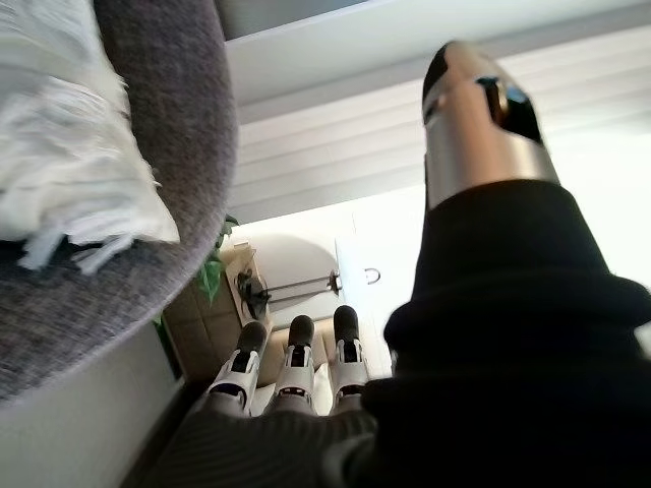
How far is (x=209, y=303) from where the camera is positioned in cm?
116.5

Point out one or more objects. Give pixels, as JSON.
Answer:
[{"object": "light cabinet", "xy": [306, 255]}]
